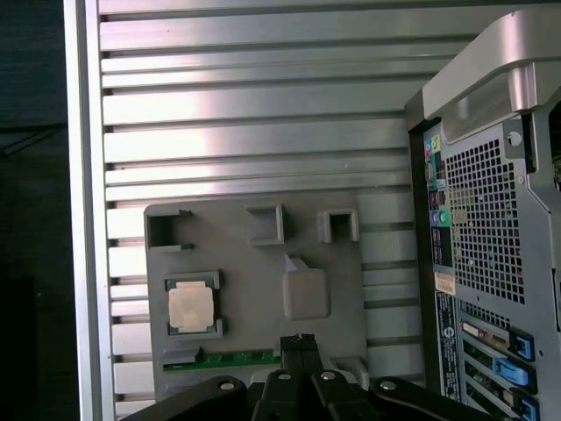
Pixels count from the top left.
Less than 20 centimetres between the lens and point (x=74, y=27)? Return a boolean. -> false
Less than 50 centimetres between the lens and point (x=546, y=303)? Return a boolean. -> true
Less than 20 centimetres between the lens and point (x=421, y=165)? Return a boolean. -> false
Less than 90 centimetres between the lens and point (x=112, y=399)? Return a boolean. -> true
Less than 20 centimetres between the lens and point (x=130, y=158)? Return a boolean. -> false
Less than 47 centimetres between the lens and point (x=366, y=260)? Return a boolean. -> true
